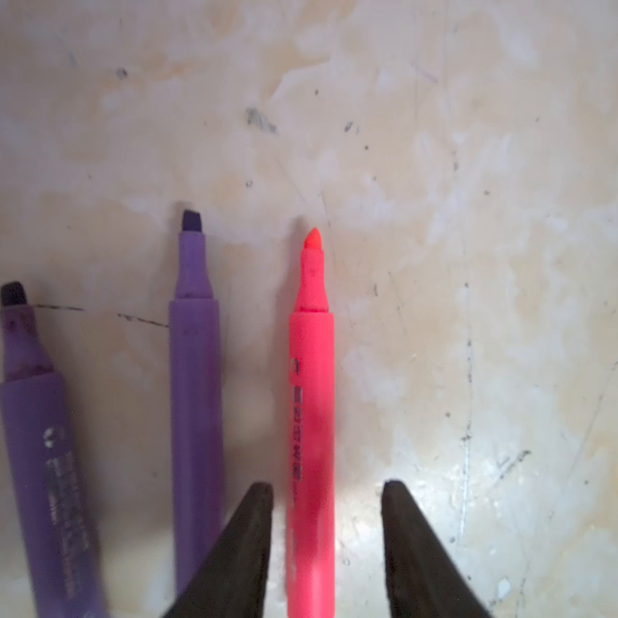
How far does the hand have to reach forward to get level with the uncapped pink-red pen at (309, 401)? 0.9 in
